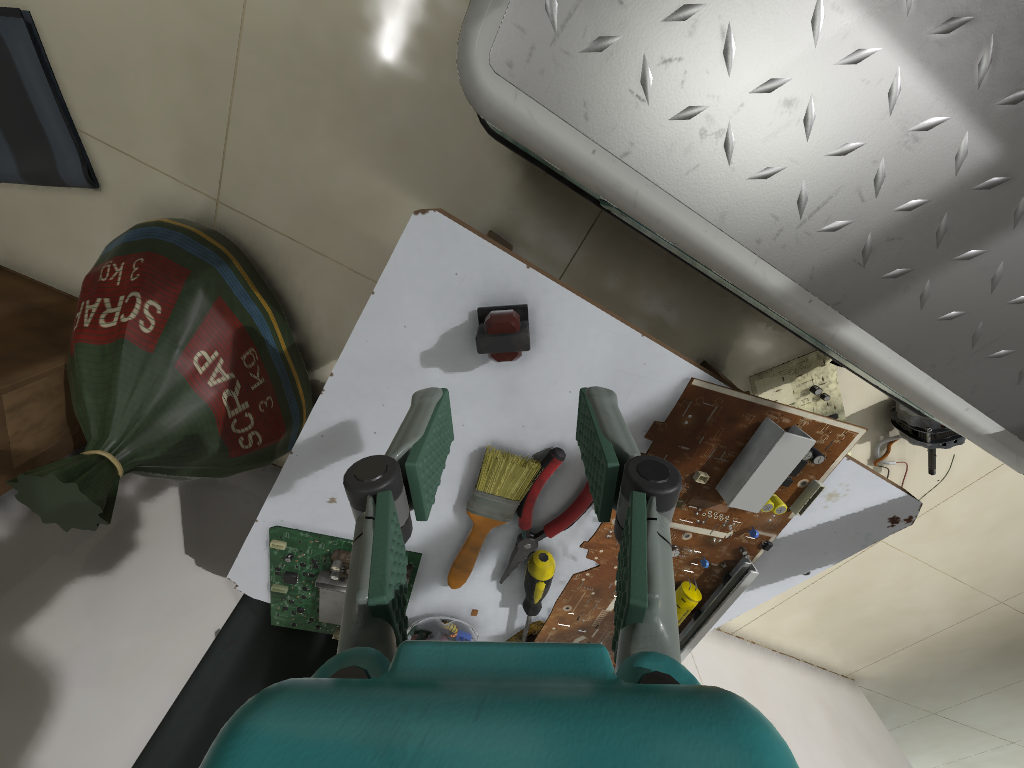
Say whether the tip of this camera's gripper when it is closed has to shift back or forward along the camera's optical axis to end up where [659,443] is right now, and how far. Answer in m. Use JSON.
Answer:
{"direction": "forward", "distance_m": 0.123}

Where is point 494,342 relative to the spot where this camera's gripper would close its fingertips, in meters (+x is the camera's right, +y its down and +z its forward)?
(-0.010, -0.041, 0.066)

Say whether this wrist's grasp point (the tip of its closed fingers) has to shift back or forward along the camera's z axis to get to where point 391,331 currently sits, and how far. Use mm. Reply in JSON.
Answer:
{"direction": "forward", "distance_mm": 92}

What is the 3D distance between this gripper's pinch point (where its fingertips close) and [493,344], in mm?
79

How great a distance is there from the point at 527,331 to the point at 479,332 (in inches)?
1.07

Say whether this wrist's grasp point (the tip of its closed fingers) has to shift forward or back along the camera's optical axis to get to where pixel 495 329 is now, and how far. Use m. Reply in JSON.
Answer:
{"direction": "forward", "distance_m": 0.066}

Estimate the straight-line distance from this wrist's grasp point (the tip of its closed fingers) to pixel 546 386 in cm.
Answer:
11.2

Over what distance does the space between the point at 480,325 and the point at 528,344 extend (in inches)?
1.32

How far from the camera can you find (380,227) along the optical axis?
44.1cm

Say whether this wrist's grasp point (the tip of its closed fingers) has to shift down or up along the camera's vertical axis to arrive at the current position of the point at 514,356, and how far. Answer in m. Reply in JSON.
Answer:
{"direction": "up", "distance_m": 0.034}

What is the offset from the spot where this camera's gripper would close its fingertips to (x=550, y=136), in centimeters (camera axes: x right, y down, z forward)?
(2.0, -15.1, 6.1)

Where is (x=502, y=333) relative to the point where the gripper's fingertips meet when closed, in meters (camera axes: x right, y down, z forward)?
(-0.006, -0.046, 0.066)

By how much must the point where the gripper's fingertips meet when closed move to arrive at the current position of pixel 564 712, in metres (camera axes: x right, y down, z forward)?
(0.006, 0.022, -0.091)

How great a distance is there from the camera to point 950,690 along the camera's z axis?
0.980 metres

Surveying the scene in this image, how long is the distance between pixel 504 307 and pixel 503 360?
0.032 m

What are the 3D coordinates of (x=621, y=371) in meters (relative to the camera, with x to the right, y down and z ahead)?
(0.071, -0.008, 0.238)

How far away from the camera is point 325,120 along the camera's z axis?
15.36 inches

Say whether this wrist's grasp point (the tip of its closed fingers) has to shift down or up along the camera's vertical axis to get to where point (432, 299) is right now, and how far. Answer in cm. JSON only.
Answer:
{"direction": "up", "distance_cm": 6.8}

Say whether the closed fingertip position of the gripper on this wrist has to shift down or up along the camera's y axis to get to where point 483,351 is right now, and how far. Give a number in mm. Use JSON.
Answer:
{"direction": "up", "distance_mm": 36}

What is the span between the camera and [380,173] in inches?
16.27
